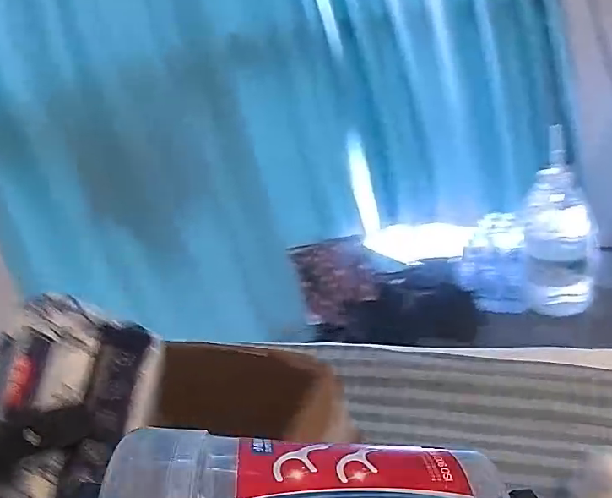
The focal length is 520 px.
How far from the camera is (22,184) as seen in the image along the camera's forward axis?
843 millimetres

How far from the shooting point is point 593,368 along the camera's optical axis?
44.3 cm

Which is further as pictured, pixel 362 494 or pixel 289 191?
pixel 289 191

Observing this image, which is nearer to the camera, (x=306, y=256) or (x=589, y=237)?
(x=589, y=237)

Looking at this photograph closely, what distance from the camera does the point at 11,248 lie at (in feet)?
2.70

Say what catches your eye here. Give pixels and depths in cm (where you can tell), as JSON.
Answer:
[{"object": "checked cloth", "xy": [604, 440]}, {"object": "cardboard box", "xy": [241, 389], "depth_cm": 42.6}, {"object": "tissue pack", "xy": [56, 363], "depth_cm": 20.9}]

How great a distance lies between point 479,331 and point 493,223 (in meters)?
0.42

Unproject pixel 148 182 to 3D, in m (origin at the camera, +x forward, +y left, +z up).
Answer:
(1.085, 0.337, 0.151)

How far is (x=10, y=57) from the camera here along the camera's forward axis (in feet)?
2.65

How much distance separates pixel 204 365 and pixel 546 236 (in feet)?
4.16

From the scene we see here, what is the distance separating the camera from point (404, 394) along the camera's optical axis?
1.617 ft

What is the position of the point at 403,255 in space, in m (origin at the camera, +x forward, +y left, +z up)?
(2.060, -0.386, -0.022)

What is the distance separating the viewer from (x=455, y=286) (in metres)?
1.65

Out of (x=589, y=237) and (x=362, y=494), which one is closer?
(x=362, y=494)

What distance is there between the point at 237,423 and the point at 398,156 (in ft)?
5.94

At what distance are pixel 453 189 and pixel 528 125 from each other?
0.43 m

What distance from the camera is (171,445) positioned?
0.324 feet

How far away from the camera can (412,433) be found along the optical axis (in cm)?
45.6
